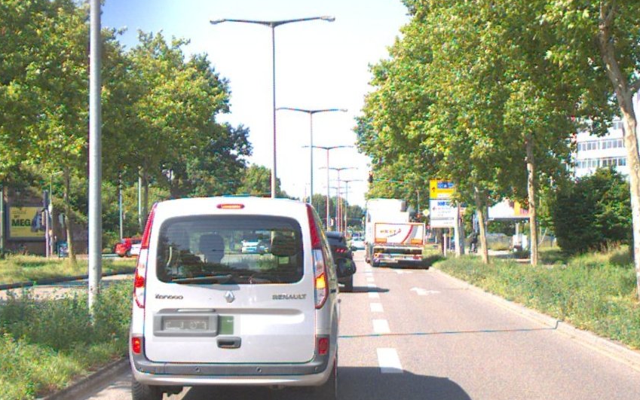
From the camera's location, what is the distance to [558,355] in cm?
1543

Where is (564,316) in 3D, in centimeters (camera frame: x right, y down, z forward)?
(424, 192, 2103)

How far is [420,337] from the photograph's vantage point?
18.3 m

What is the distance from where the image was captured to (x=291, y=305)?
9651mm

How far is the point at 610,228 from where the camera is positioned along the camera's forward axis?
69150mm

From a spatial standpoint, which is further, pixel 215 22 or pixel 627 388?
pixel 215 22

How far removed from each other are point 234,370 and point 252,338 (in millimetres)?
275

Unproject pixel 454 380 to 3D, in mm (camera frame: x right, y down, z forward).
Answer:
(1432, 1820, 12861)

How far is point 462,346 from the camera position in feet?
55.3

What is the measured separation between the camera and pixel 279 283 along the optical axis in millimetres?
9365

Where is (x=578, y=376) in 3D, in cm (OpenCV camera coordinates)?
(280, 183, 1312)

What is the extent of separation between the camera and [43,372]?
10.7 m

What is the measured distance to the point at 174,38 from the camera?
7267cm

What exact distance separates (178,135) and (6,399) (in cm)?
5986

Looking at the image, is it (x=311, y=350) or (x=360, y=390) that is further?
(x=360, y=390)

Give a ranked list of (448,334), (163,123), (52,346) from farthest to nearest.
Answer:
1. (163,123)
2. (448,334)
3. (52,346)

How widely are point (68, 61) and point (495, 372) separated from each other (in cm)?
2588

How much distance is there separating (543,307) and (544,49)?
608 cm

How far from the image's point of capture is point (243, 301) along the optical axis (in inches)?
367

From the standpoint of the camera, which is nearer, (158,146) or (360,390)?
(360,390)

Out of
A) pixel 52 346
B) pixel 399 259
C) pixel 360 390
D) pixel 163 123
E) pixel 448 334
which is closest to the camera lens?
pixel 360 390

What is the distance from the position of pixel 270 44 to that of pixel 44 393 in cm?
4162

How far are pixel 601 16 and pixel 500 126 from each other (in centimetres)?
1512
